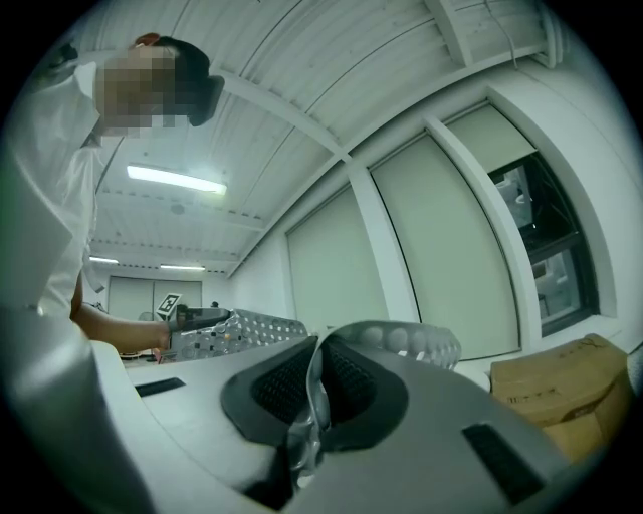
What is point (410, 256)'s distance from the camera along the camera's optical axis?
1.249m

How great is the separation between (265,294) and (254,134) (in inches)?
104.35

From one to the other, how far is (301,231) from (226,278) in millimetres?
4124

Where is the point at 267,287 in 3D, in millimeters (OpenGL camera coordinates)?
(-1068, -552, -2838)

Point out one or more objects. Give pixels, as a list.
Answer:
- mat (412, 342)

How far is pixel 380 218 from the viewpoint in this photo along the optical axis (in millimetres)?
1380

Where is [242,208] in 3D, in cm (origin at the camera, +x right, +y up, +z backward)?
(-143.3, 92.3, -246.3)

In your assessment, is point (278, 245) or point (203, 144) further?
point (278, 245)

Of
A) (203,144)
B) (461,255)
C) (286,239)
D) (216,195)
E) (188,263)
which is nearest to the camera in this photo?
(461,255)

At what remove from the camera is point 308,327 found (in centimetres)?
207.2

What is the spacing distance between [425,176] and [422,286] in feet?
3.431

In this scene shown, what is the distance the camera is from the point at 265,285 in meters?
2.903

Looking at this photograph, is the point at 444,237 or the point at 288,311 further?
the point at 288,311

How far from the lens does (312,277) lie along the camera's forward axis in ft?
7.071

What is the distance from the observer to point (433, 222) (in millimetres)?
1123

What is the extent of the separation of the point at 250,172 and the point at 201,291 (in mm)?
4654

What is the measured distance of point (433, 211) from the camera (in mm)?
1128

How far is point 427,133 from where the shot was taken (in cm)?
112.5
